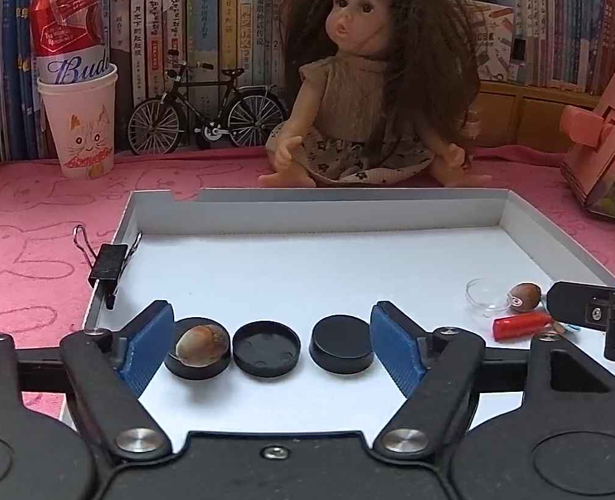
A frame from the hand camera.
how far away is the black cap @ (198,364) from the camera in this shot
Roughly is fine.

Approximately 8 inches.

Is the point at (540,225) less than 8 inches away from where the picture was taken?

No.

I want to know how far the point at (317,149) is from the camera. Roughly is fine.

Approximately 16 inches.

Distance from camera: which is greater, the point at (515,266) or the point at (489,44)?

The point at (489,44).

Does the camera see the point at (246,404) at a greater distance than the white tray @ (339,212)?

No.

Give the range difference of the point at (36,341) relative to the point at (609,474). Roughly is fine.

Approximately 6 inches.

Tell me how far it is between the white tray @ (339,212) and the black cap @ (198,364). Roughly is fine.

Approximately 7 inches.

How far does the point at (317,149) sit from the point at (515,266)? Roughly is fine.

Approximately 8 inches.

